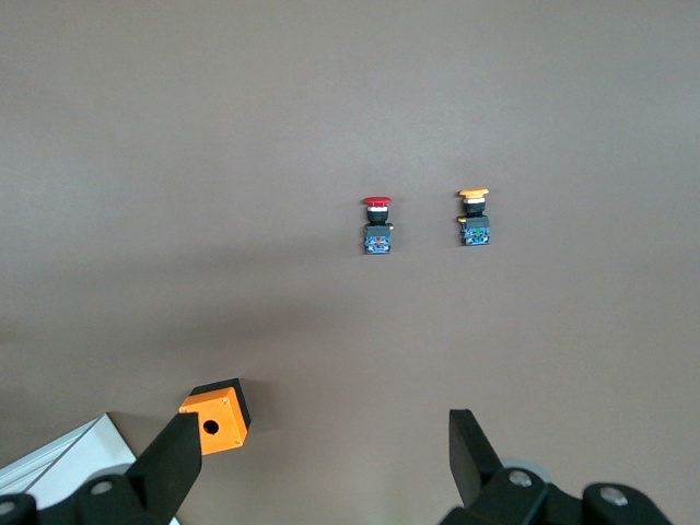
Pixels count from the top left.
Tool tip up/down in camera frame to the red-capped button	up
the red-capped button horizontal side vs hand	right
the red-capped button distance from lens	23 inches
